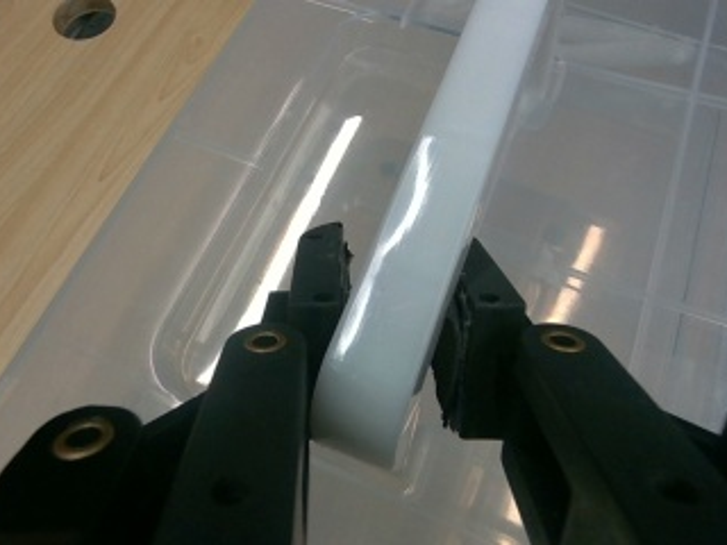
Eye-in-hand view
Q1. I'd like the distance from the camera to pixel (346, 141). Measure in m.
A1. 0.352 meters

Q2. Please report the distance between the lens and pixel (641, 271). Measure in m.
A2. 0.321 meters

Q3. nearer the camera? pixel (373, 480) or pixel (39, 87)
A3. Pixel (373, 480)

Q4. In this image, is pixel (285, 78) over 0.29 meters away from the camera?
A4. Yep

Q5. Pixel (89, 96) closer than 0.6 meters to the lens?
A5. Yep

